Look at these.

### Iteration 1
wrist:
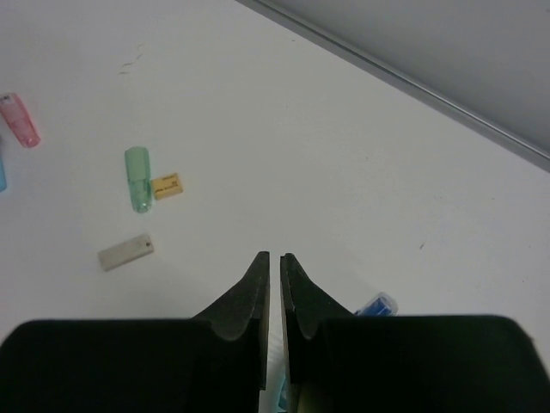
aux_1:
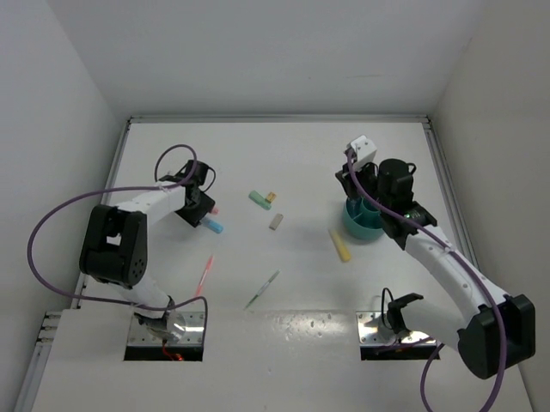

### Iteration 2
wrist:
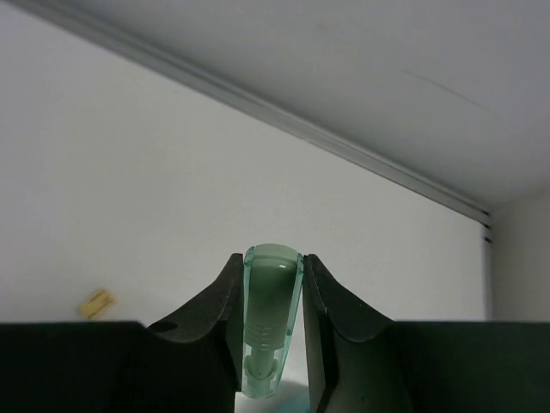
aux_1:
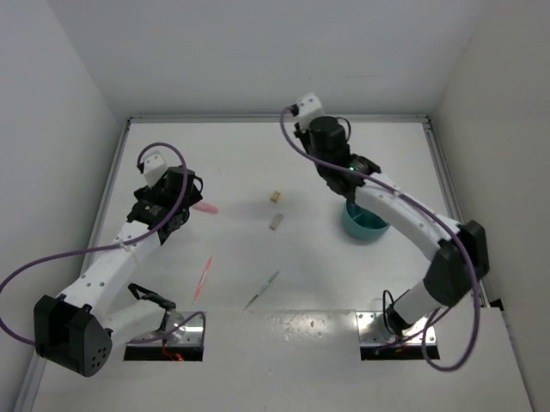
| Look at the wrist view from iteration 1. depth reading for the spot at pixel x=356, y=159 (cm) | 45.4 |
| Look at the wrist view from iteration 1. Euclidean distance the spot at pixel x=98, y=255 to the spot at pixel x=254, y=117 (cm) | 25.9 |
